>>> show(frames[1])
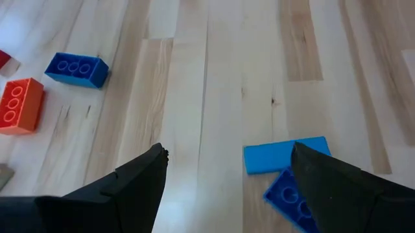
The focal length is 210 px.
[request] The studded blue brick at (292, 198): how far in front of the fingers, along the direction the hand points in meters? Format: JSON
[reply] {"result_m": 0.042}
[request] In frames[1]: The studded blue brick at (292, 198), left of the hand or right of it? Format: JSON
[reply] {"result": "right"}
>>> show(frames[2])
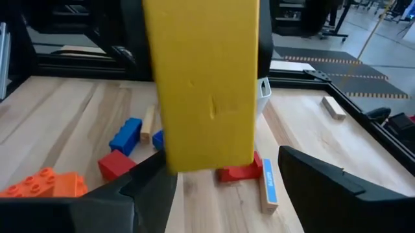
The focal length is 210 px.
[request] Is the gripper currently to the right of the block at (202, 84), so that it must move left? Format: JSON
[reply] {"result": true}
